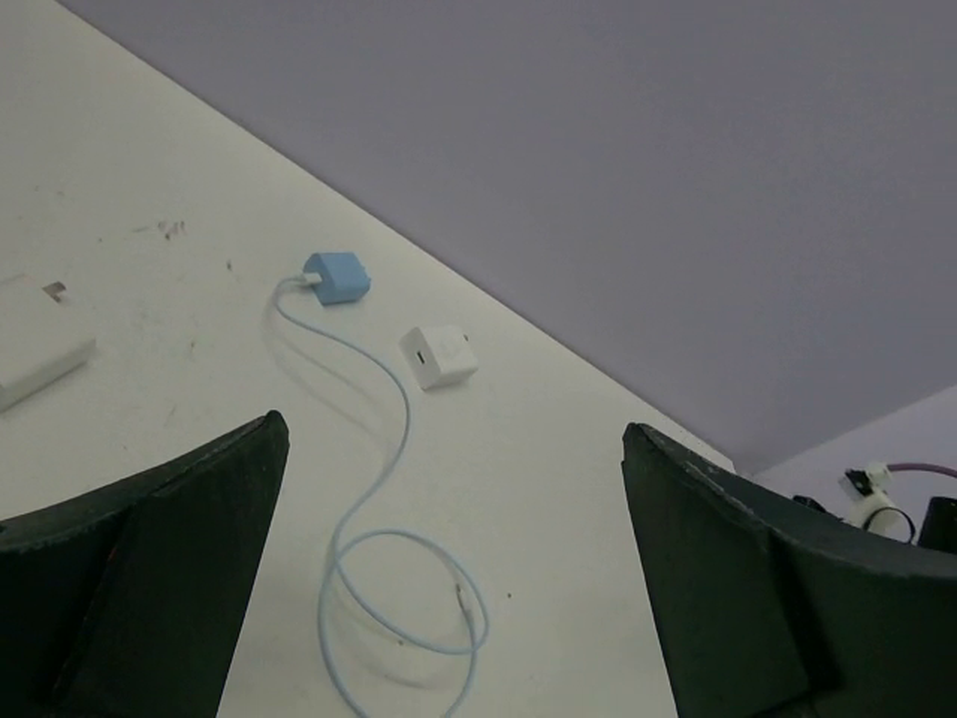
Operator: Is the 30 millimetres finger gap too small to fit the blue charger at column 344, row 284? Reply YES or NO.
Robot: YES.
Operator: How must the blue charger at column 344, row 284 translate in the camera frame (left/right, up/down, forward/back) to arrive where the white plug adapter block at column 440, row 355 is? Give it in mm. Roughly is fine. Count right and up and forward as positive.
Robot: (+81, -60, +31)
